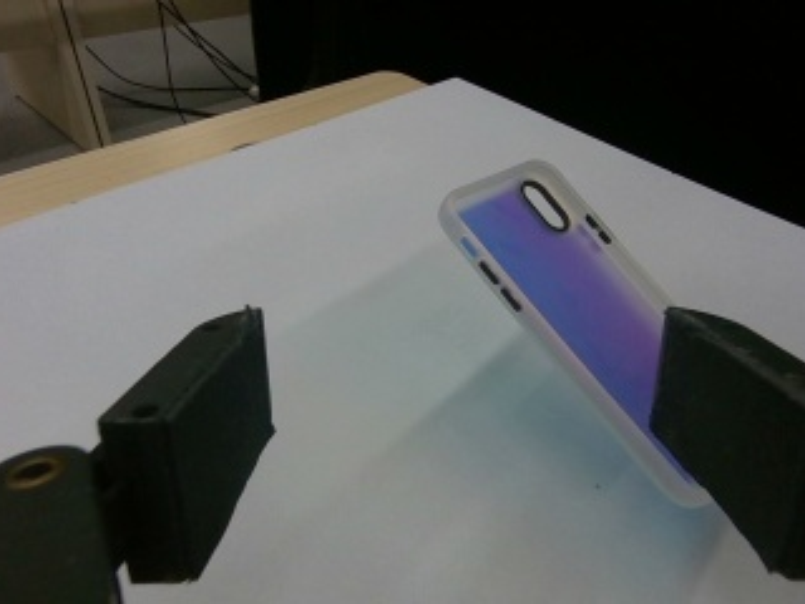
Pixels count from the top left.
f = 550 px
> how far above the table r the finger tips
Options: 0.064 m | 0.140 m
0.140 m
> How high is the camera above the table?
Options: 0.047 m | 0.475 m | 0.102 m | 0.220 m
0.220 m
